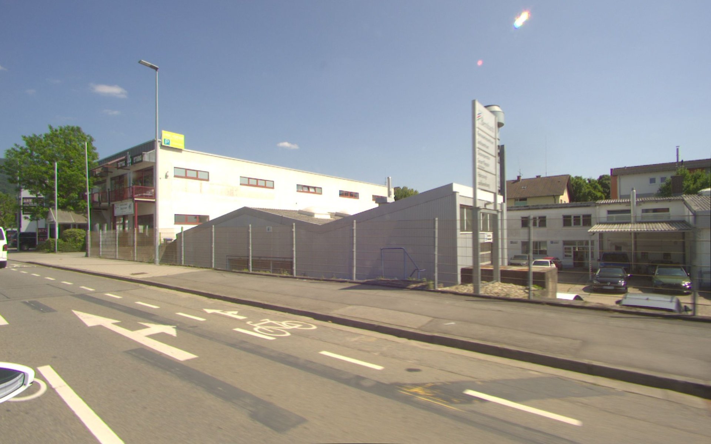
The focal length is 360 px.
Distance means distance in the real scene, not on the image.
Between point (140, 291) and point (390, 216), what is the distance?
9.40 metres

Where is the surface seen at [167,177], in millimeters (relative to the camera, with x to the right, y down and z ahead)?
(-16195, -4298, 31307)

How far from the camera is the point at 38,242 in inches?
1429

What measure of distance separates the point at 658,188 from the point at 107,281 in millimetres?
67178

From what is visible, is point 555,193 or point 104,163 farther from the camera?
point 555,193

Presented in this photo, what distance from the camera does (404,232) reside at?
15.0 meters

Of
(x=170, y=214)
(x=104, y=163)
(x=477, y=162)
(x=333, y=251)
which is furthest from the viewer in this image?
(x=104, y=163)

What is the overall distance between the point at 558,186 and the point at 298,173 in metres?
45.6

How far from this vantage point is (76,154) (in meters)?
32.6

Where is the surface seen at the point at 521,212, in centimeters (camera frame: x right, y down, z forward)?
(1802, -167, 3947)

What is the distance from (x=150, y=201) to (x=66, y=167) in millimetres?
8451

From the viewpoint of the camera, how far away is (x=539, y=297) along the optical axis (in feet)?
28.5

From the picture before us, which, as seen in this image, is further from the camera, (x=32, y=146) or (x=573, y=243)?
(x=573, y=243)

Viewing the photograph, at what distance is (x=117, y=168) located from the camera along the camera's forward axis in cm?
3606

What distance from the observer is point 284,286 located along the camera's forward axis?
995 cm

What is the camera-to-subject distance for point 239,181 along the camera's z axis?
3687 cm

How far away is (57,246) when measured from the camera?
29.0m

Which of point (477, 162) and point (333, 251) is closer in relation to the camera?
point (477, 162)

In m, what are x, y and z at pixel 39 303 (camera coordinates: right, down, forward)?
(-6.99, 1.60, 8.04)

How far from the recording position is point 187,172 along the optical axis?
32.7m

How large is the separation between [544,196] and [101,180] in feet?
206

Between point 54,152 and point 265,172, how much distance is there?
18.1 meters

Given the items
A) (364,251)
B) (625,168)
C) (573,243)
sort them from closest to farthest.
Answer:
1. (364,251)
2. (573,243)
3. (625,168)
